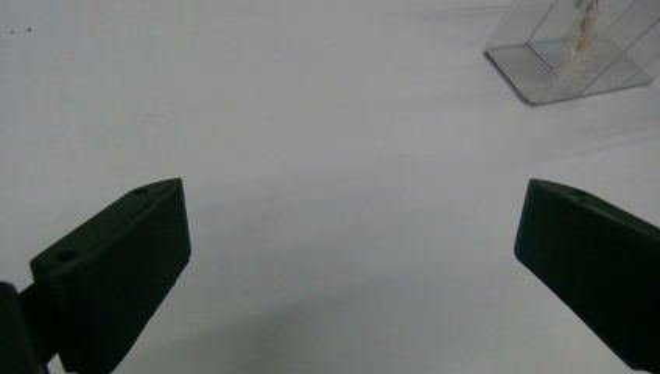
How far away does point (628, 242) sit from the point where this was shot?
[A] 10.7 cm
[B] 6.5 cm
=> [B] 6.5 cm
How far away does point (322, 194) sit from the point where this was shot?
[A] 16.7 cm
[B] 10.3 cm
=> [A] 16.7 cm
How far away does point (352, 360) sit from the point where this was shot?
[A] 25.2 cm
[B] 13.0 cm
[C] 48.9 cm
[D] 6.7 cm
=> [B] 13.0 cm
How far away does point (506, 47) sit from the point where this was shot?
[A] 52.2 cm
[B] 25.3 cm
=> [B] 25.3 cm
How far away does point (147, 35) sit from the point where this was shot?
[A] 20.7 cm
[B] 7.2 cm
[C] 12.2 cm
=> [A] 20.7 cm
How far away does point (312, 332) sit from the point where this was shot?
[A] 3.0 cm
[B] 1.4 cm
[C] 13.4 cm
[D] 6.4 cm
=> [C] 13.4 cm
